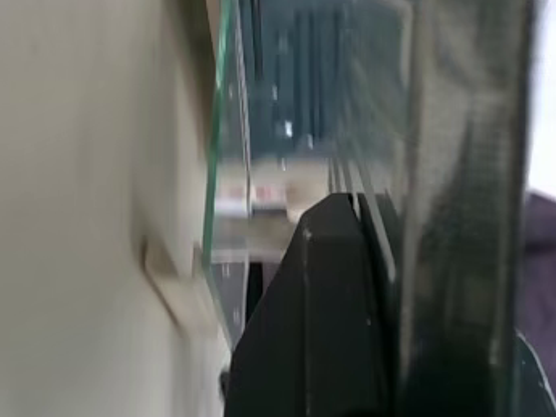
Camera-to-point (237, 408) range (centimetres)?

6.3

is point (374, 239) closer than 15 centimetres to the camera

Yes

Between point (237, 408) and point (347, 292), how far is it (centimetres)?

1.6

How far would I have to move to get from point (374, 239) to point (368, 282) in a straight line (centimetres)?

0.7

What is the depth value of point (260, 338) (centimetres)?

6.6

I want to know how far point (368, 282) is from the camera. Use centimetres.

6.8

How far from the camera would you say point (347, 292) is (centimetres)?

6.7

